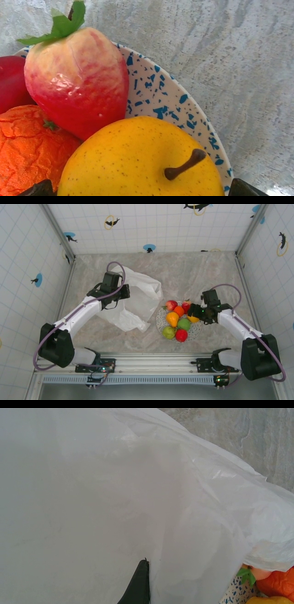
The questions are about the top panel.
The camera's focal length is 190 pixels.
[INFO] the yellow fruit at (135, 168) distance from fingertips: 1 inch.
